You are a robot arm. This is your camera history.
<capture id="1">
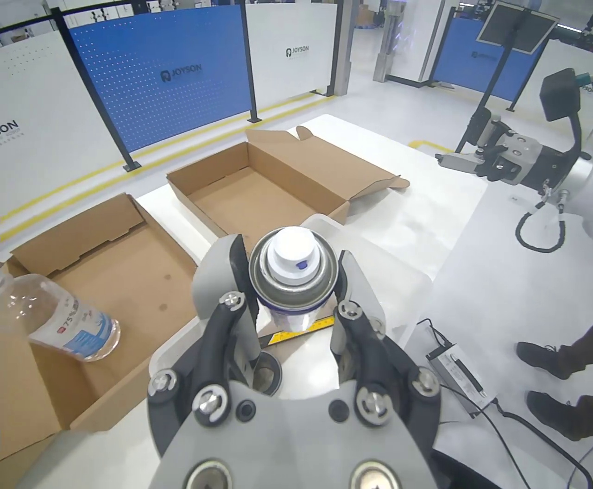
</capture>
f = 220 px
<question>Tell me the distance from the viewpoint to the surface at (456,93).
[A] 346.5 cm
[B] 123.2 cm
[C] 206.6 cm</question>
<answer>A</answer>
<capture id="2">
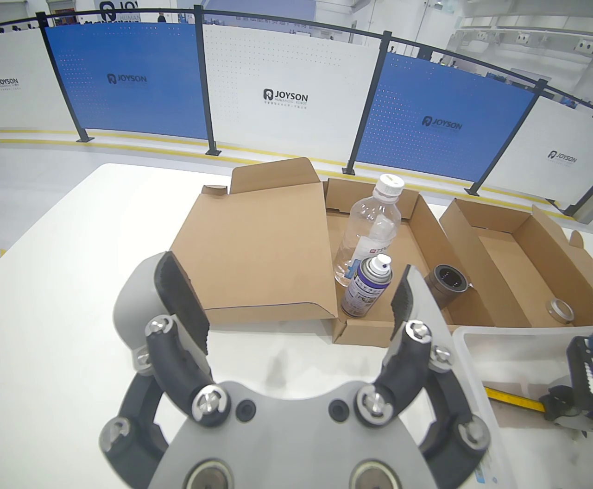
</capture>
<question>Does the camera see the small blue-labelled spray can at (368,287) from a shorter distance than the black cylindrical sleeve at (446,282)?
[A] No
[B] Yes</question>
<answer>B</answer>
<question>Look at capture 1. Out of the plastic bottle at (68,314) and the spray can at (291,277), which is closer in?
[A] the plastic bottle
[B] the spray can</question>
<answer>B</answer>
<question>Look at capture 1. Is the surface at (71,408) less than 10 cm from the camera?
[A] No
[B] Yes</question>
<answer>A</answer>
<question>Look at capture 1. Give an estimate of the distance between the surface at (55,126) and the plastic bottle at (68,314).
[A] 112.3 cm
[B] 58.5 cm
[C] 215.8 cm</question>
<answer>C</answer>
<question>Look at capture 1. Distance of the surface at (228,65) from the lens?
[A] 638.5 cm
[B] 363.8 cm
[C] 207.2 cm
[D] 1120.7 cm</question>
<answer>C</answer>
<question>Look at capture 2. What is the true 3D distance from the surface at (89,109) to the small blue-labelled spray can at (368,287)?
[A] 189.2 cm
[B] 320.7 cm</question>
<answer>B</answer>
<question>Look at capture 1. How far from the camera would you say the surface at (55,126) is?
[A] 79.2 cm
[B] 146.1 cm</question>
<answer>B</answer>
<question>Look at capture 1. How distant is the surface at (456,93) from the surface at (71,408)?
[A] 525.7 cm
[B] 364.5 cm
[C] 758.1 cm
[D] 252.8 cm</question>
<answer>A</answer>
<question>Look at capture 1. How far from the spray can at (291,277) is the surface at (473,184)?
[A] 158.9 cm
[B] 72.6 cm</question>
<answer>B</answer>
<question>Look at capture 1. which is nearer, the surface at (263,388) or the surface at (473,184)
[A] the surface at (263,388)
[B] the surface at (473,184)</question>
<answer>A</answer>
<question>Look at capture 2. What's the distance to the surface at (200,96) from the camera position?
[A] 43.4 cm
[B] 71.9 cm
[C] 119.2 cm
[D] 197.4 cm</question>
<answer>D</answer>
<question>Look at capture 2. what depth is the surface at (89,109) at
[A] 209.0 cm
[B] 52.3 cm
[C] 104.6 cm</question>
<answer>A</answer>
